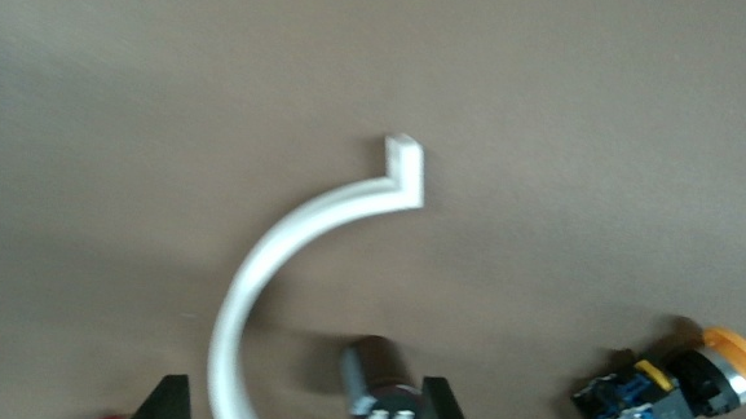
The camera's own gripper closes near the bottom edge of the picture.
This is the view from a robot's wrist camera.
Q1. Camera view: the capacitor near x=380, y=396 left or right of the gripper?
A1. I'd say right.

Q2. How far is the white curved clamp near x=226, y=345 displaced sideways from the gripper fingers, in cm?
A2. Close to 3.3 cm left.

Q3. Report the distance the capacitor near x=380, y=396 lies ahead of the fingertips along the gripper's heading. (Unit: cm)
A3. Still 2.0 cm.

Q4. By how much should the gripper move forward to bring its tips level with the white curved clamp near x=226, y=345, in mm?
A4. Close to 35 mm.

